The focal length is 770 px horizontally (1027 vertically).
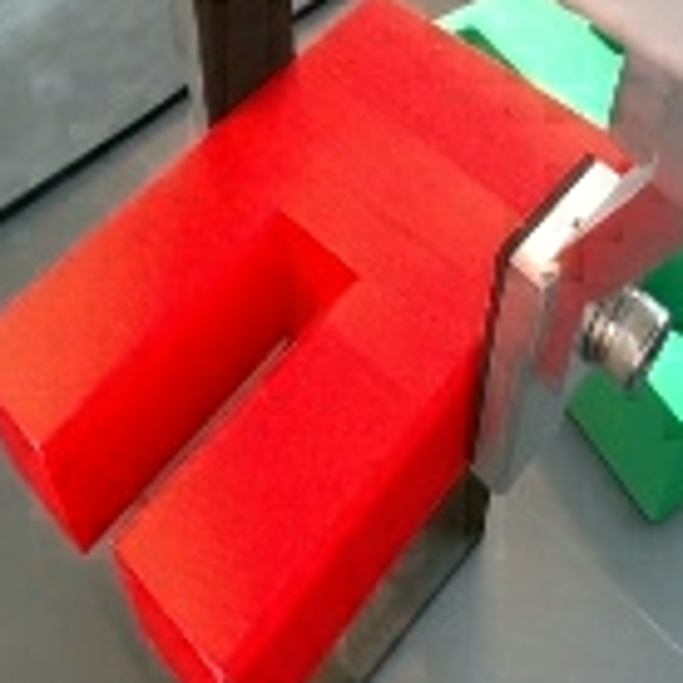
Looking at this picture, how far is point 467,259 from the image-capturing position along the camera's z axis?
0.444 feet

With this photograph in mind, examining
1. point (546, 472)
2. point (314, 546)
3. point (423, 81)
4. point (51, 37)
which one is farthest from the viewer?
point (51, 37)

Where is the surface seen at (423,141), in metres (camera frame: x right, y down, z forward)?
(0.015, -0.028, 0.150)

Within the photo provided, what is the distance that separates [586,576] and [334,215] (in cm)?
22.0

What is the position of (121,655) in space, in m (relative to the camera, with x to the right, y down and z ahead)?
(-0.088, 0.095, 0.301)

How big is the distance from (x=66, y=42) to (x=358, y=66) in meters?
0.35

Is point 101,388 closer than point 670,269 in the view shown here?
Yes

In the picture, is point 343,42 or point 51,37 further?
point 51,37

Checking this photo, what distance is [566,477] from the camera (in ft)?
1.11

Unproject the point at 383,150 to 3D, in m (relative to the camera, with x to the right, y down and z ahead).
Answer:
(0.008, -0.027, 0.150)

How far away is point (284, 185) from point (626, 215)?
2.47 inches

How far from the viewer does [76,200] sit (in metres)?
0.45

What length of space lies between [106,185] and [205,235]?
1.103 ft

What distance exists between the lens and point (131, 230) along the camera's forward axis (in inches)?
5.53

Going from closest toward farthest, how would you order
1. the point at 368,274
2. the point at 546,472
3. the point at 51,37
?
1. the point at 368,274
2. the point at 546,472
3. the point at 51,37

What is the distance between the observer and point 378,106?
0.16 m

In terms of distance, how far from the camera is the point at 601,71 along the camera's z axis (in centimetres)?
41.0

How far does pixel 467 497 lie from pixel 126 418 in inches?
7.97

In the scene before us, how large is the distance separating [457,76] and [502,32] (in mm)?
293

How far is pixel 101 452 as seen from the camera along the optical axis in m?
0.13

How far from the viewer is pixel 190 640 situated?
10.1cm

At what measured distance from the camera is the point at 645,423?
0.31 metres

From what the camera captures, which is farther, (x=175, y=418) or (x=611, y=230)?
(x=175, y=418)
